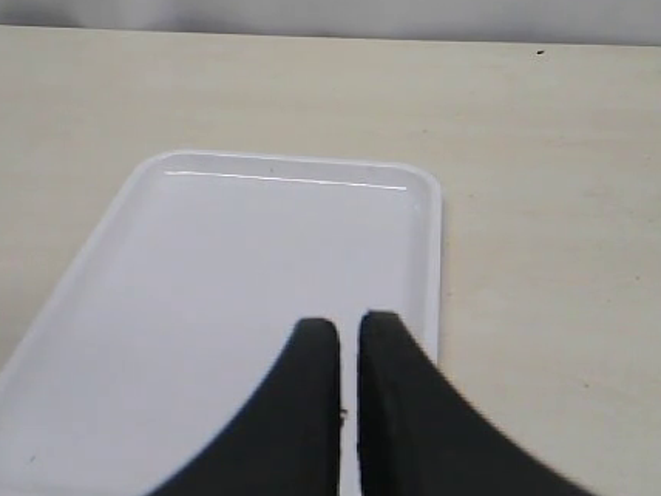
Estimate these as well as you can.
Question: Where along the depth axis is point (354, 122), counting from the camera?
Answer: 57.2 cm

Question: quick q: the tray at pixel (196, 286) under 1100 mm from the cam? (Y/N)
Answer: Y

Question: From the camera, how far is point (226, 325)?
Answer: 40.5 cm

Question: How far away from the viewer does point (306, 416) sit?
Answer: 8.6 cm

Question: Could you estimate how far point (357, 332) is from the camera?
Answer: 40.0 cm

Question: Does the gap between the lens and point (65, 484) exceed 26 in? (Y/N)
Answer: N

